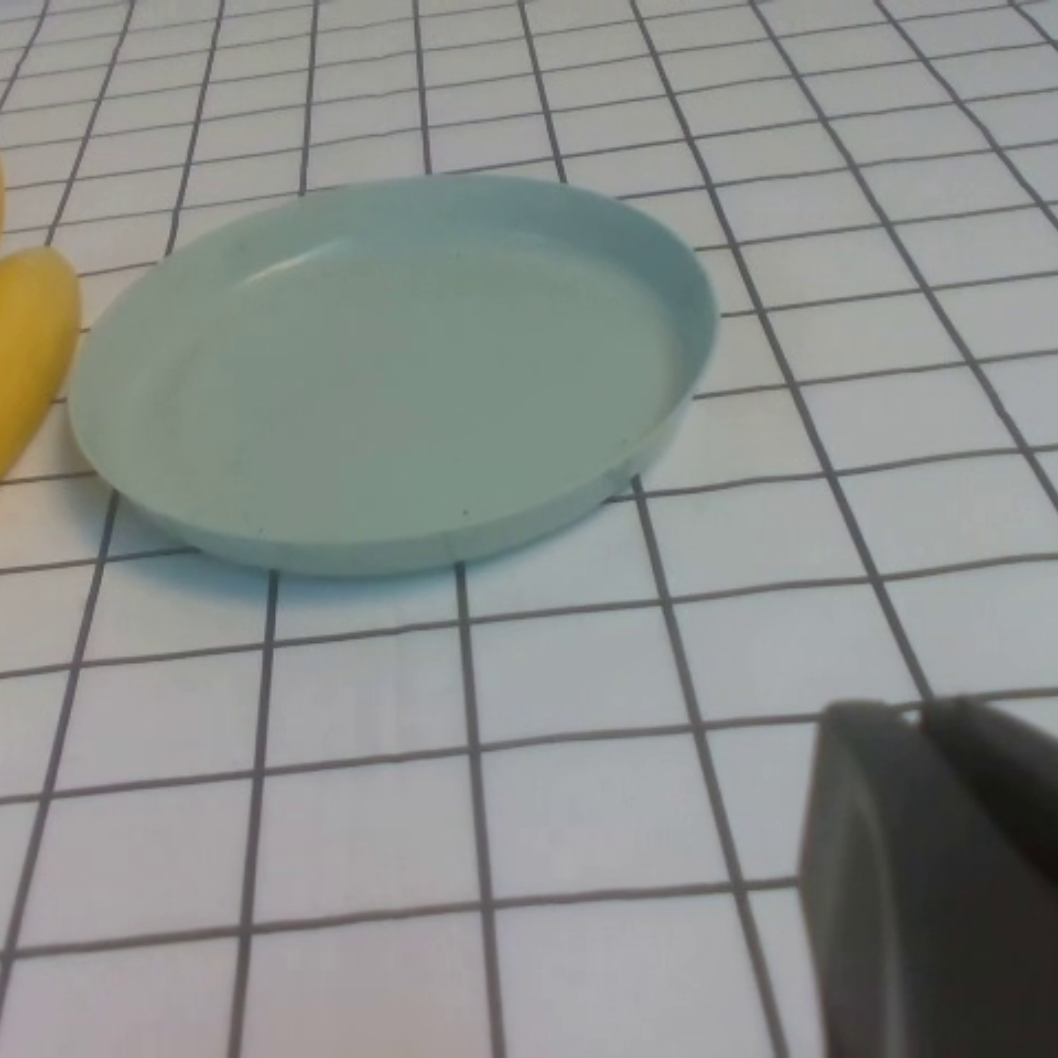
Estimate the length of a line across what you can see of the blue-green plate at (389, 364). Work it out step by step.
Real size ≈ 18.5 cm
Edges: (73, 430), (717, 323)
Size in pixels = sqrt((717 - 73)^2 + (430 - 323)^2) = 653 px
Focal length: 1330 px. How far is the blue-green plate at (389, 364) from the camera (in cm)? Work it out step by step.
Distance from the camera = focal length * real size / size in pixels = 1330 * 18.5 / 653 = 37.7 cm
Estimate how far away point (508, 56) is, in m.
0.588
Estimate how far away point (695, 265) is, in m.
0.397
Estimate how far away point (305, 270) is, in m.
0.458
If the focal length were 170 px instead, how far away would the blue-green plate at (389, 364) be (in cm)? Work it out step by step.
Distance from the camera = focal length * real size / size in pixels = 170 * 18.5 / 653 = 4.8 cm
